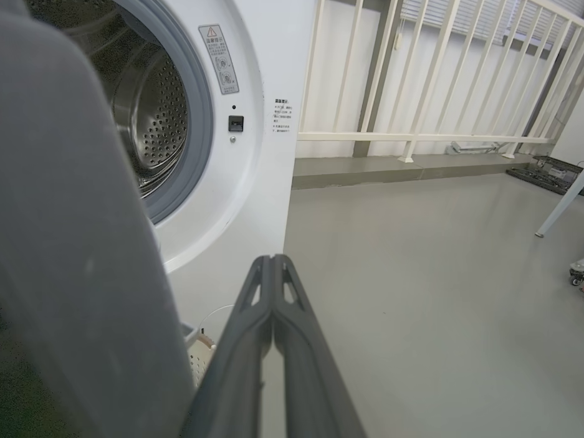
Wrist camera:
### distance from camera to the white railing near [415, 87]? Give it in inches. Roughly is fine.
The white railing near [415, 87] sits about 59 inches away.

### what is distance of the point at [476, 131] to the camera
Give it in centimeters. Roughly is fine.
Somewhere near 176 centimeters.

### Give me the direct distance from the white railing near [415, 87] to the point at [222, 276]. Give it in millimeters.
Somewhere around 1427 millimeters.

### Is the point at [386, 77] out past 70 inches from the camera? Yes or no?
No

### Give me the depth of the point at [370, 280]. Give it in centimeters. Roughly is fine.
Maybe 87 centimeters.

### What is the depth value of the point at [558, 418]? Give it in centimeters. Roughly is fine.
About 58 centimeters from the camera.

